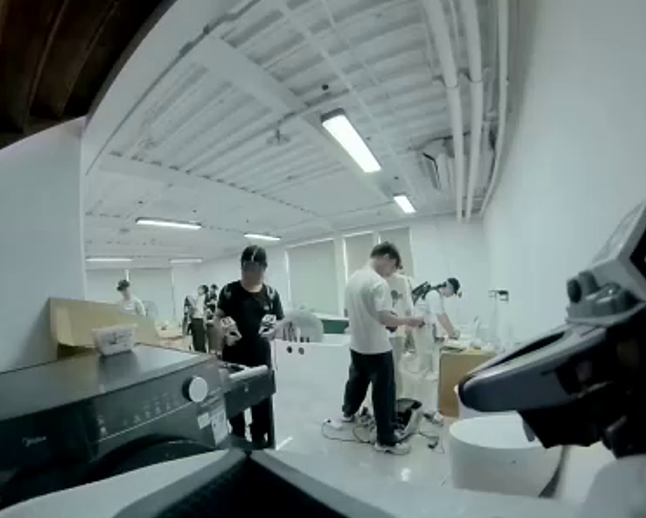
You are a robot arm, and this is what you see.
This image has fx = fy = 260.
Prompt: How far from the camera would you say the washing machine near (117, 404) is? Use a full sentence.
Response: Along the camera's viewing axis, the washing machine near (117, 404) is 0.36 m out.

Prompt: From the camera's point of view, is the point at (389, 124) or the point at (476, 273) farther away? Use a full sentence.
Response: Between the point at (476, 273) and the point at (389, 124), the more distant from the lens is the point at (476, 273).

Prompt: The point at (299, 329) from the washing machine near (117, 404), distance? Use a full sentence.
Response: A straight line from the point at (299, 329) to the washing machine near (117, 404) would be 3.37 m long.

